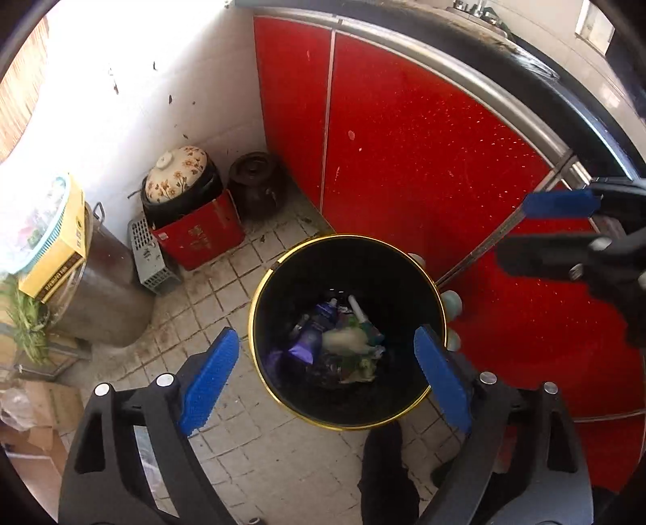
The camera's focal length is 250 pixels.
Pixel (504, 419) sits 5 centimetres from the camera.
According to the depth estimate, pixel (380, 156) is 39 centimetres from the camera.
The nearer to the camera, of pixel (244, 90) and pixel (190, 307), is pixel (244, 90).
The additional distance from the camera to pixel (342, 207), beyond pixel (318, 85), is 21 centimetres.
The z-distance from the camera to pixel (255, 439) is 59 centimetres.
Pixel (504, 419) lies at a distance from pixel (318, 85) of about 54 centimetres.
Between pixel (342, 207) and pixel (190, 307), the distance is 60 centimetres.
